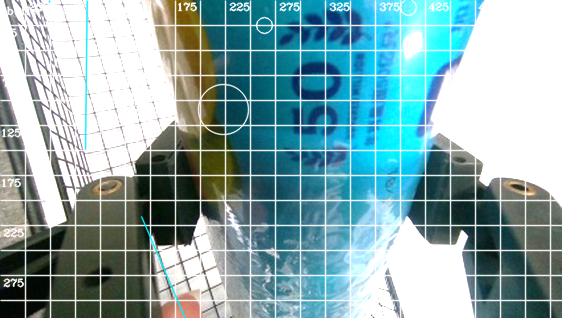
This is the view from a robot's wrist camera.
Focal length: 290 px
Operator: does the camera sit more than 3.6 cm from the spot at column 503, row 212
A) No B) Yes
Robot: B
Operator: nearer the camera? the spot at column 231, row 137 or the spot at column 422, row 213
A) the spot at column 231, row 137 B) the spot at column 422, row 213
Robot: A
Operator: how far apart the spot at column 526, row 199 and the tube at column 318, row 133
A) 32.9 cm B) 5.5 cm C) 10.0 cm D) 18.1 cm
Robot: B
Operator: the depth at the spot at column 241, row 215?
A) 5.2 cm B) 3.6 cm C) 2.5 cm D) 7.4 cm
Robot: D
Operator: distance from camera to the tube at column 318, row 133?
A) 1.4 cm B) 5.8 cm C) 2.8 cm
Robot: B
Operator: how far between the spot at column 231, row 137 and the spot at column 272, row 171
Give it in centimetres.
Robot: 1.2 cm
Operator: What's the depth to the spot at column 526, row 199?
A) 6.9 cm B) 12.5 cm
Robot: A
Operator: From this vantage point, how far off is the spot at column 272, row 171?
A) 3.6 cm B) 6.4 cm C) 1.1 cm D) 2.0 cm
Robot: B
